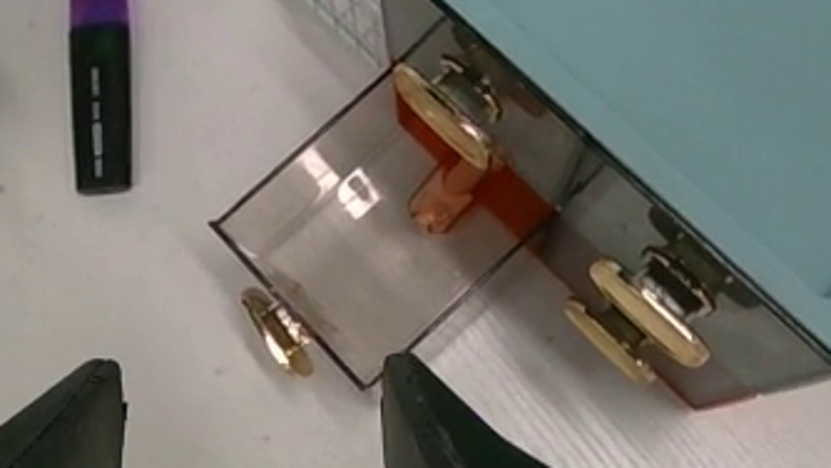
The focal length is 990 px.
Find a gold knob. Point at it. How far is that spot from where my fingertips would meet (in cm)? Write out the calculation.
Where the fingertips would meet: at (251, 381), depth ≈ 14.9 cm
Gold knob: at (284, 334), depth ≈ 35.9 cm
Forward = object depth - fingertip depth = 35.9 - 14.9 = 21.0 cm
Right of the fingertips ≈ 0.5 cm
Down from the fingertips ≈ 1.0 cm
Total distance = sqrt(forward^2 + right^2 + down^2) = sqrt(21.0^2 + 0.5^2 + 1.0^2) = 21.0 cm
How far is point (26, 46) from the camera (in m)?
0.447
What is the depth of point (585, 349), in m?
0.380
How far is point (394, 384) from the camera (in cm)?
13.5
